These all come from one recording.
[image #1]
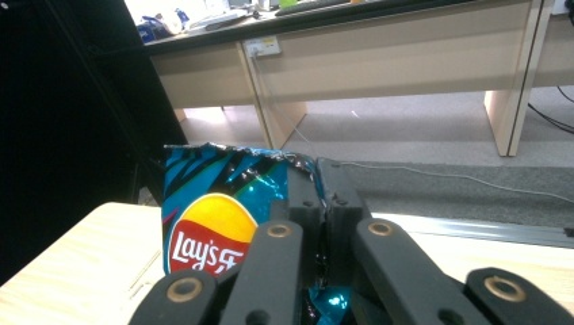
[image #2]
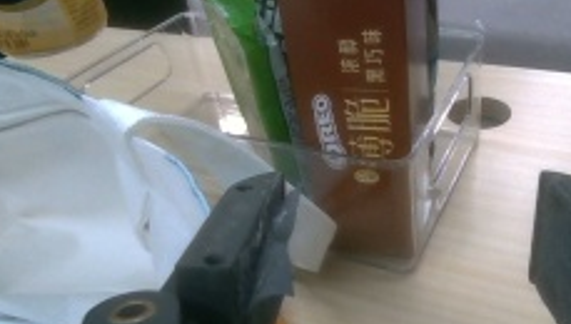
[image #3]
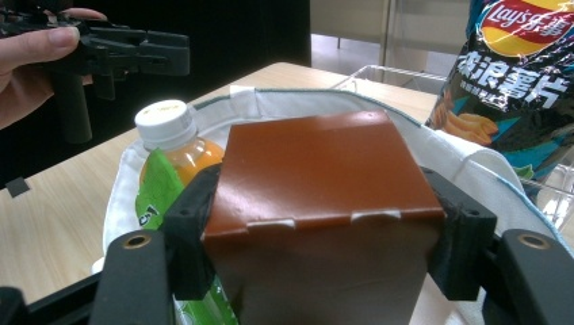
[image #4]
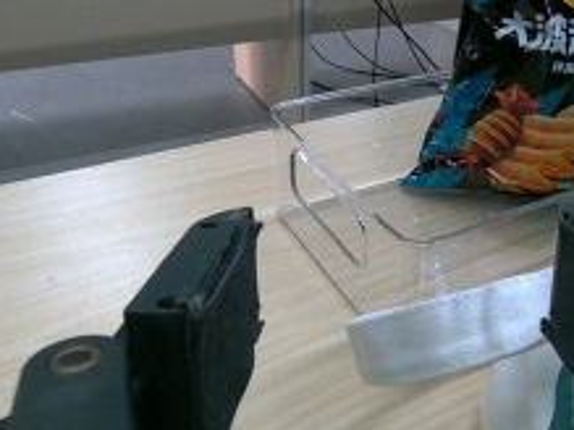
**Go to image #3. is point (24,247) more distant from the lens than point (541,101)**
yes

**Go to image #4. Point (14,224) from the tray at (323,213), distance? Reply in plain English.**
Somewhere around 0.20 meters.

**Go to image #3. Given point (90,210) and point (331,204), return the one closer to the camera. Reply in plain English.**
Going with point (331,204).

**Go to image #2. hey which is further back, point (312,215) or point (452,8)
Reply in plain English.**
Farther: point (452,8)

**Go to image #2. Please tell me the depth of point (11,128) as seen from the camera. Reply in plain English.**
That's 0.27 meters.

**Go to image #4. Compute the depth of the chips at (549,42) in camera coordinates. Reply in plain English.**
It's about 0.31 meters away.

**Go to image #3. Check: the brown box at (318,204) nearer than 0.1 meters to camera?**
yes

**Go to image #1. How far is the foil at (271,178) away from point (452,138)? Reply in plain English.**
Roughly 1.70 meters.

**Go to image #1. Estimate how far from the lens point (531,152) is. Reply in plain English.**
Looks like 1.35 meters.

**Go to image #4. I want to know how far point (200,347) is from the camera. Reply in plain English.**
Roughly 0.07 meters from the viewpoint.

